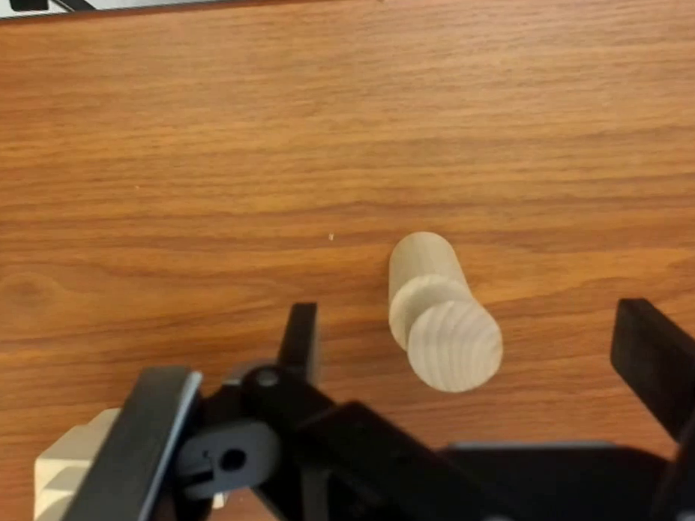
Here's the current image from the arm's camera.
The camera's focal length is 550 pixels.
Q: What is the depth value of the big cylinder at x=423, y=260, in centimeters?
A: About 21.1 cm from the camera.
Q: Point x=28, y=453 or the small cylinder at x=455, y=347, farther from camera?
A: Point x=28, y=453, I'd say.
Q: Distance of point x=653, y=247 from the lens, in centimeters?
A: It's roughly 25.1 cm from the lens.
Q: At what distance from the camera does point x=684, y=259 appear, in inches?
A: 9.9 in from the camera.
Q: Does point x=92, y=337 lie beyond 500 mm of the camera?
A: No
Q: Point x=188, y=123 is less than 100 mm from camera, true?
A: No
